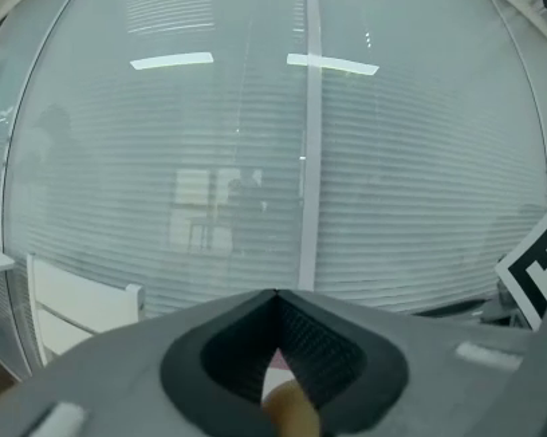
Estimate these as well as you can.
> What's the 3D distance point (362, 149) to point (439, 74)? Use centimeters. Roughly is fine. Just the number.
38
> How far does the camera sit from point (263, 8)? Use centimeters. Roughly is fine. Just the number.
37
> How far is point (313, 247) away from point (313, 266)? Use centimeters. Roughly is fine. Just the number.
4
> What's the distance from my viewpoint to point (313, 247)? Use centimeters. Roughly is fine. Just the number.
41
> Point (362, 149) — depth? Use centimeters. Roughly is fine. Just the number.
41
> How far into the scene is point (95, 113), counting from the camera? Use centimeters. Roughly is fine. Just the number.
38
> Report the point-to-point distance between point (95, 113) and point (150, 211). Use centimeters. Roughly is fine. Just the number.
32
